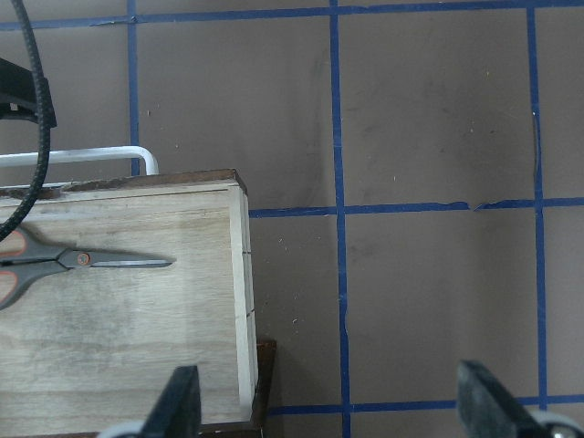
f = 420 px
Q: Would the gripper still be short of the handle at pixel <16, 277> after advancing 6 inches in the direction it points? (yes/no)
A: yes
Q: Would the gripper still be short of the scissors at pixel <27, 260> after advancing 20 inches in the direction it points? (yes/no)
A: no
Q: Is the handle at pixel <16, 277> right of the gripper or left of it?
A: left
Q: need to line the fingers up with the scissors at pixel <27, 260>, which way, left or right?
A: left
